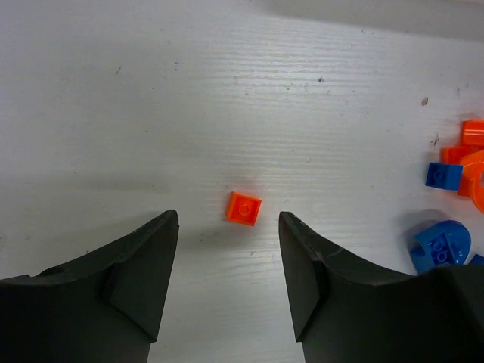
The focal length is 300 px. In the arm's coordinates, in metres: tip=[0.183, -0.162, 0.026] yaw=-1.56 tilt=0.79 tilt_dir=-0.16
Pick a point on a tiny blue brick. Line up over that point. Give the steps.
Tiny blue brick: pixel (442, 175)
Where the gripper would land: (228, 212)
Gap right in the picture ≈ 0.131 m
Gap up in the picture ≈ 0.019 m
Picture right, in the arm's axes = (cos(yaw), sin(yaw)) = (cos(-1.56), sin(-1.56)) = (0.011, -1.000)
Picture up, in the arm's axes = (-sin(yaw), cos(yaw)) = (1.000, 0.011)
Move = gap right * picture right + gap up * picture up = 0.131 * (0.011, -1.000) + 0.019 * (1.000, 0.011) = (0.020, -0.131) m
Target = tip + move = (0.183, -0.162) + (0.020, -0.131) = (0.203, -0.293) m
Length of the move = sqrt(0.020^2 + (-0.131)^2) = 0.133 m
Lined up already (within 0.02 m)? 0.133 >= 0.02, so no
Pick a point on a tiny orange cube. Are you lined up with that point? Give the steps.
Tiny orange cube: pixel (243, 211)
Where the gripper would land: (228, 212)
Gap right in the picture ≈ 0.008 m
Gap up in the picture ≈ 0.000 m
Picture right, in the arm's axes = (cos(yaw), sin(yaw)) = (cos(-1.56), sin(-1.56)) = (0.011, -1.000)
Picture up, in the arm's axes = (-sin(yaw), cos(yaw)) = (1.000, 0.011)
Move = gap right * picture right + gap up * picture up = 0.008 * (0.011, -1.000) + 0.000 * (1.000, 0.011) = (0.000, -0.008) m
Target = tip + move = (0.183, -0.162) + (0.000, -0.008) = (0.183, -0.170) m
Length of the move = sqrt(0.000^2 + (-0.008)^2) = 0.008 m
Lined up (within 0.02 m)? 0.008 < 0.02, so yes
